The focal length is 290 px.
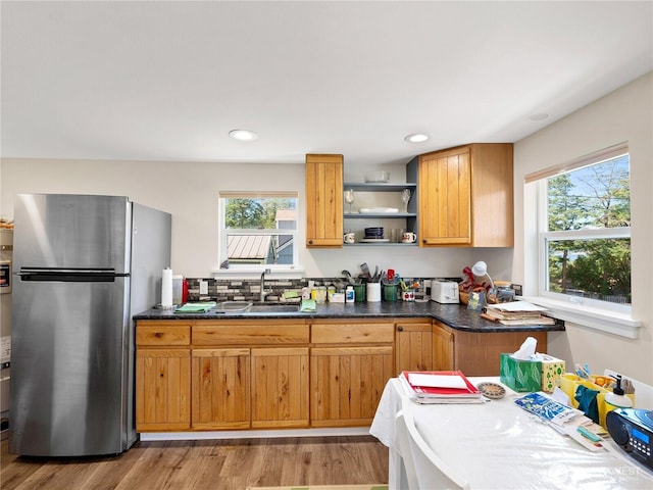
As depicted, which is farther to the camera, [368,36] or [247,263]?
[247,263]

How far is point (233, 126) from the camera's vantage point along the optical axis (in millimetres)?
2004

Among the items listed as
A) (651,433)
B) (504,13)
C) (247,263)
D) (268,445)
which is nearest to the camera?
(651,433)

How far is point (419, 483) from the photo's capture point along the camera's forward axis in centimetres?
72

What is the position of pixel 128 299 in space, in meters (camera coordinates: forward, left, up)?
(2.03, 1.37, -0.38)

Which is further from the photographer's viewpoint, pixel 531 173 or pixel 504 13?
pixel 531 173

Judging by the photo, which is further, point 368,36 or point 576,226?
point 576,226

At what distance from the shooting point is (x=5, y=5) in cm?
104

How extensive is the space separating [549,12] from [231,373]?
2.57m

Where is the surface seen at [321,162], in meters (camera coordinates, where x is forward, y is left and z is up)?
(2.58, 0.04, 0.72)

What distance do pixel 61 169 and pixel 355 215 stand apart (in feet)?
9.03

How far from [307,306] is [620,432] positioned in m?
1.88

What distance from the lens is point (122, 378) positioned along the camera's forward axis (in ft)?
6.58

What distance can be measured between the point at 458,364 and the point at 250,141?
7.18 feet

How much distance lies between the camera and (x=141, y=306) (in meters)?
2.20

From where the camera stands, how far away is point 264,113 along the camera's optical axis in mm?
1832

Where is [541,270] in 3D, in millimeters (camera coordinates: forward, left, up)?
(2262, -1655, -193)

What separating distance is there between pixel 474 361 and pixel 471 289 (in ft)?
2.71

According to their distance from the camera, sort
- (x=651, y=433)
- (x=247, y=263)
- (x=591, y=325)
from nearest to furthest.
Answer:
(x=651, y=433) < (x=591, y=325) < (x=247, y=263)

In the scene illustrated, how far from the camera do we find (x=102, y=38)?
3.88ft

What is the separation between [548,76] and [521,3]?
0.58 meters

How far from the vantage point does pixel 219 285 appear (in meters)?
2.80

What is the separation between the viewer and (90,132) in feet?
6.93
